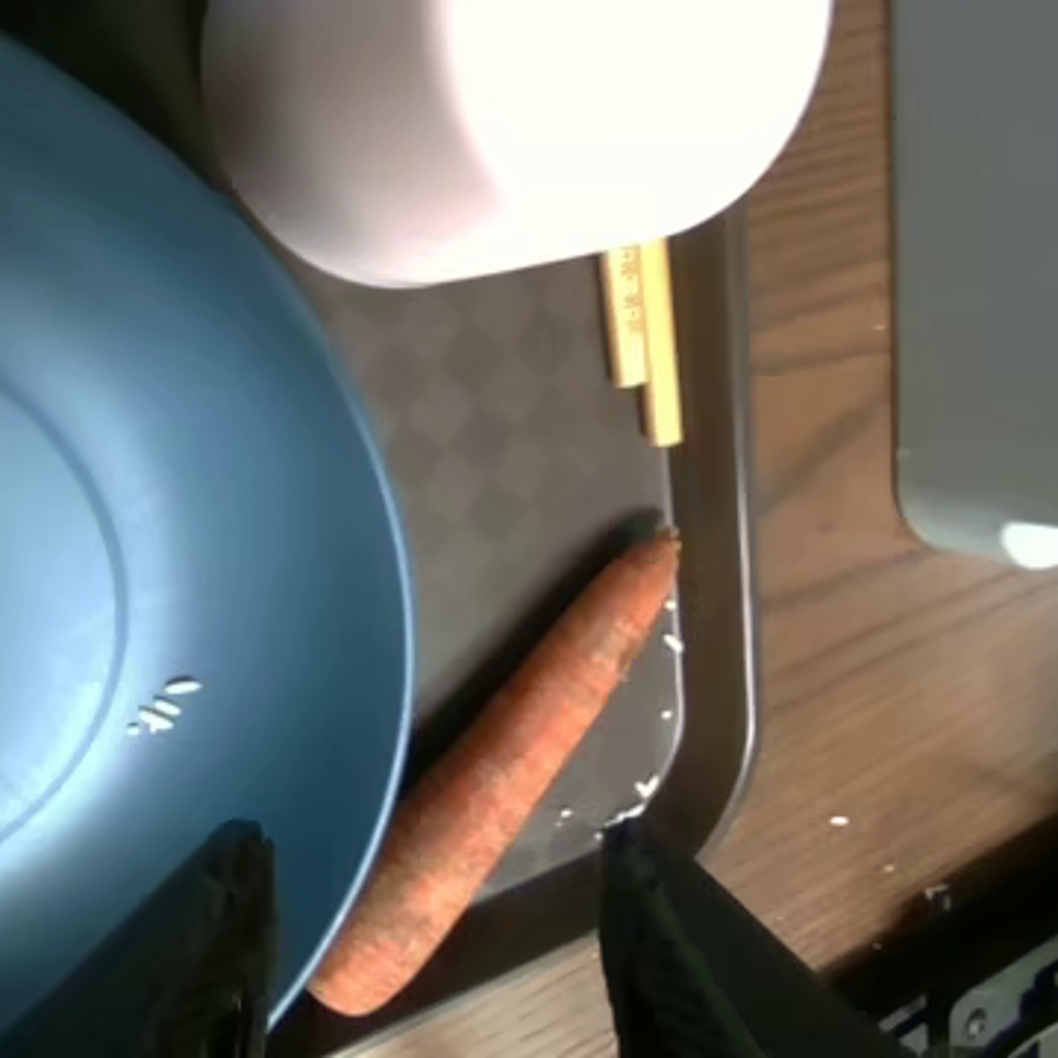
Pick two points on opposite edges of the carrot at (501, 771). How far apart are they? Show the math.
Real size: about 2.3 cm
Edge pixels: (459, 742), (541, 799)
Size in pixels = sqrt((541 - 459)^2 + (799 - 742)^2) = 100 px
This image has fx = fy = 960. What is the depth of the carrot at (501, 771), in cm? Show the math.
Distance = focal length * real size / size in pixels = 960 * 2.3 / 100 = 22.1 cm
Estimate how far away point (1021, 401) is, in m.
0.23
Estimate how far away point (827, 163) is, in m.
0.23
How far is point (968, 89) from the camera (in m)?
0.21
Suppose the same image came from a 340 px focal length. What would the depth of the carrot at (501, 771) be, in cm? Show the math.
Distance = focal length * real size / size in pixels = 340 * 2.3 / 100 = 7.8 cm
